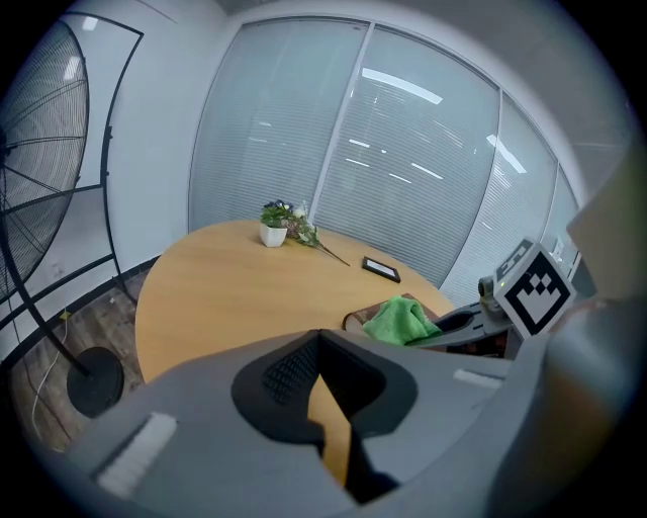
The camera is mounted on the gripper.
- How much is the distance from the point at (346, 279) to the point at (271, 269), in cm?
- The distance is about 20.8cm.
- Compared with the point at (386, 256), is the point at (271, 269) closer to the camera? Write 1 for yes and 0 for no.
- 1
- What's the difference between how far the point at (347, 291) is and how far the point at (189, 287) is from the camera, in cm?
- The gap is 15.6cm.
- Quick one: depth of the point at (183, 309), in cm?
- Its depth is about 17.9cm.
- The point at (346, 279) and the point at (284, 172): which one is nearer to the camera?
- Pretty sure it's the point at (346, 279).
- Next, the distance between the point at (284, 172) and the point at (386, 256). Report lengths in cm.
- Roughly 78.6cm in a straight line.
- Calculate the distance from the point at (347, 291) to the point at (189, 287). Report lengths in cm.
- I get 33.8cm.
